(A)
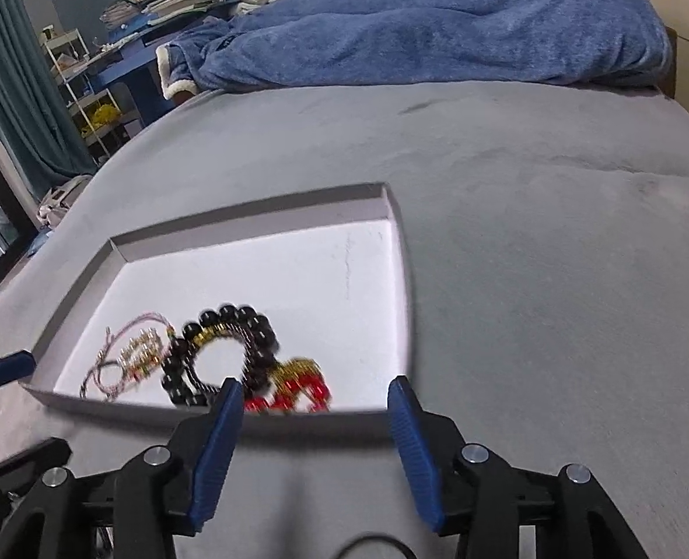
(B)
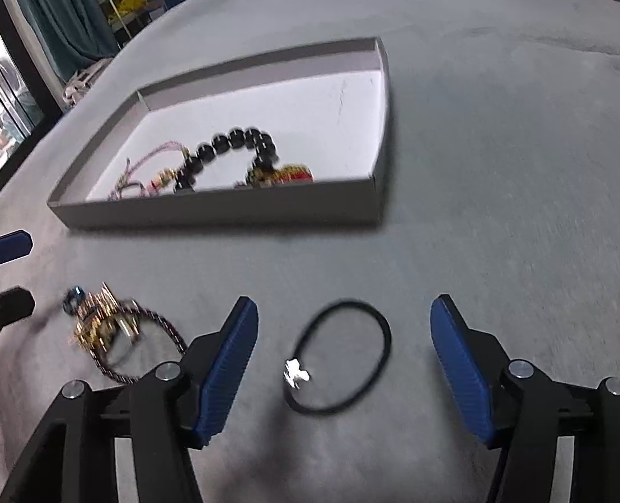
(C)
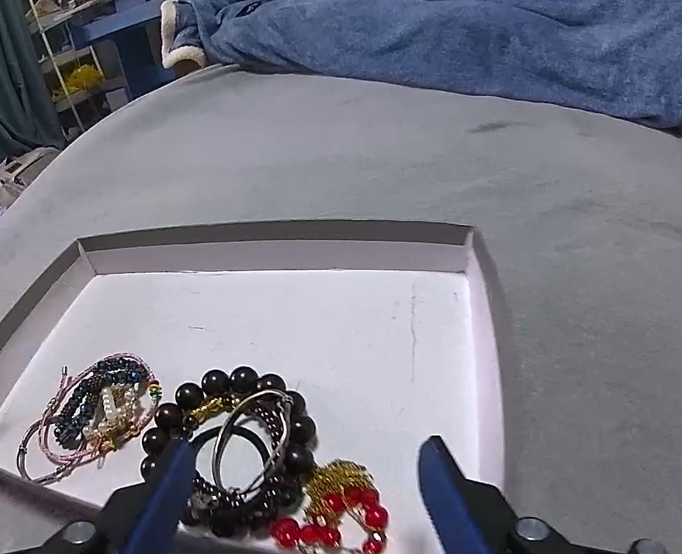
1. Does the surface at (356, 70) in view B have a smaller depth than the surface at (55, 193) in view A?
yes
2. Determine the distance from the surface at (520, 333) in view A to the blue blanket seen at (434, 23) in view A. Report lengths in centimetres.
81.3 cm
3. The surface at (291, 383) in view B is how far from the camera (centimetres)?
15.2 cm
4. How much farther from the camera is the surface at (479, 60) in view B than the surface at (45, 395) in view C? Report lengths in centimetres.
6.7 cm
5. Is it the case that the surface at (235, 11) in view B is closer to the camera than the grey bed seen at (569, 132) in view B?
no
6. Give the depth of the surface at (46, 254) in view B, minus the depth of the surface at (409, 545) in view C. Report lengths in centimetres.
12.5 cm
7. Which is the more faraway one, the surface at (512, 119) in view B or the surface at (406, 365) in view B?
the surface at (512, 119) in view B
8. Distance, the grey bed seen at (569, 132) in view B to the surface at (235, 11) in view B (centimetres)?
71.4 cm
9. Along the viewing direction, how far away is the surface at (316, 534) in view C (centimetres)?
13.6 cm
